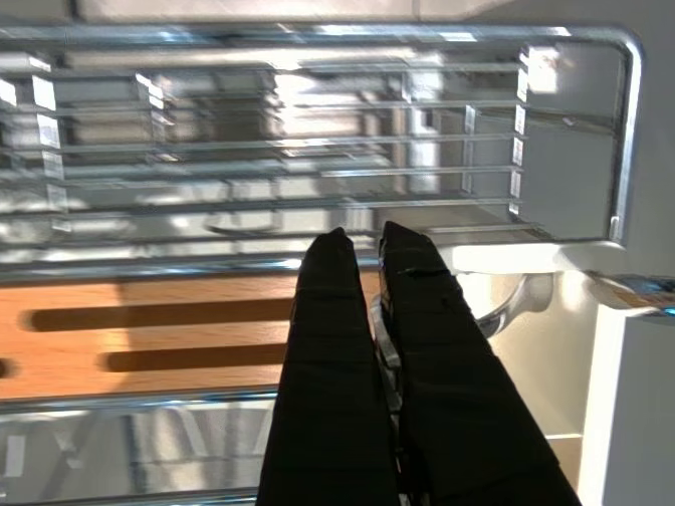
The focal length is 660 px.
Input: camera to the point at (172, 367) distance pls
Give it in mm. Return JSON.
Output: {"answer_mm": 228}
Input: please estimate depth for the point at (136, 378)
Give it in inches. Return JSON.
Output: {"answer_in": 9.0}
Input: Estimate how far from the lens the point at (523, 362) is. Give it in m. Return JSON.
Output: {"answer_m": 0.249}
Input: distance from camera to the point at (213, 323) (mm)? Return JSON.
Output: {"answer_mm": 225}
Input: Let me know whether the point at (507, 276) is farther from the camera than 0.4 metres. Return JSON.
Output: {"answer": false}
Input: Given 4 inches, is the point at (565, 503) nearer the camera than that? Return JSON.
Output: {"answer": true}
